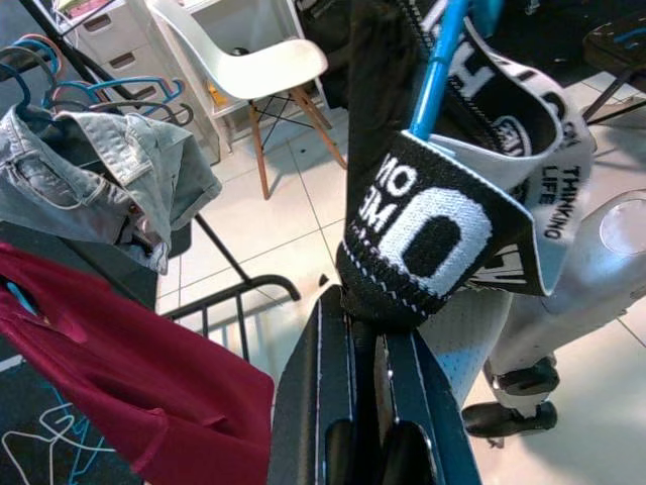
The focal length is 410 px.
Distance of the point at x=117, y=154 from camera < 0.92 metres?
yes

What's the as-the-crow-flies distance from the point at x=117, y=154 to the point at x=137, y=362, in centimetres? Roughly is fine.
roughly 30 centimetres

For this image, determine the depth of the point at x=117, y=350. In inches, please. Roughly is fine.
roughly 18 inches

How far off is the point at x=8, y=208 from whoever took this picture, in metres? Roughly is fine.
roughly 0.54 metres

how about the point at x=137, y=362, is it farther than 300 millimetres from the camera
yes

